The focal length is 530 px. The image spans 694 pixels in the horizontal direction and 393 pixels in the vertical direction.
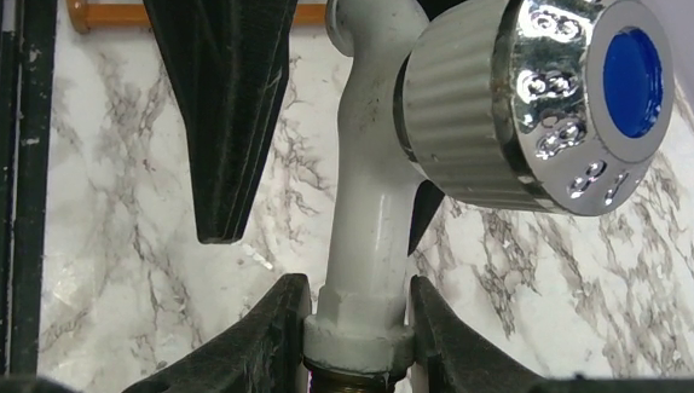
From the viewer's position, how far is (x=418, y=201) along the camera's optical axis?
0.133m

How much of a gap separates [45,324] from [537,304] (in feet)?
1.350

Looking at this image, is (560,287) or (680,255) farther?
(680,255)

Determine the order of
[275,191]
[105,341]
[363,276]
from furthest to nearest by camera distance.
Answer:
1. [275,191]
2. [105,341]
3. [363,276]

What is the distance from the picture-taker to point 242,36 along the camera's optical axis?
97 millimetres

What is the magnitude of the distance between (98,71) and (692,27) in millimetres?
690

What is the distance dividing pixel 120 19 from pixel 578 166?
499 millimetres

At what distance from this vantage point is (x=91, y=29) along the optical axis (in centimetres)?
50.2

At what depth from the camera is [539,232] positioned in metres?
0.516

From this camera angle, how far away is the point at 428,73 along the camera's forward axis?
0.087 m

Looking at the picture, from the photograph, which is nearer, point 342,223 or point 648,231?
point 342,223

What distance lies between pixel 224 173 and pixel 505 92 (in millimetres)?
61

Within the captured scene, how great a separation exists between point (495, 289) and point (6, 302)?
39.7 centimetres

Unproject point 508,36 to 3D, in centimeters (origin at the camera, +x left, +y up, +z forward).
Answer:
(-2.2, 2.2, 7.1)

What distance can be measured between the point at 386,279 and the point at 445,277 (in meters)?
0.375

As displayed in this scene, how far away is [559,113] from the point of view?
7.0cm

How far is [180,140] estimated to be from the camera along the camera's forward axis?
0.475 m

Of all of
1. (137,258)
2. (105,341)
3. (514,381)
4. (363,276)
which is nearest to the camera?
(514,381)

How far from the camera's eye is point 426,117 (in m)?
0.088

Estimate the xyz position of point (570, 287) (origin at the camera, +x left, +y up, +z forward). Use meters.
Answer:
(-0.219, -0.089, 0.497)

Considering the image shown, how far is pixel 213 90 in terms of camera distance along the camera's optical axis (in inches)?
4.24

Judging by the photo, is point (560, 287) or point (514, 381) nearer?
point (514, 381)

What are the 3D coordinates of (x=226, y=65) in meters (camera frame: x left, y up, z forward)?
(0.022, 0.024, 0.101)
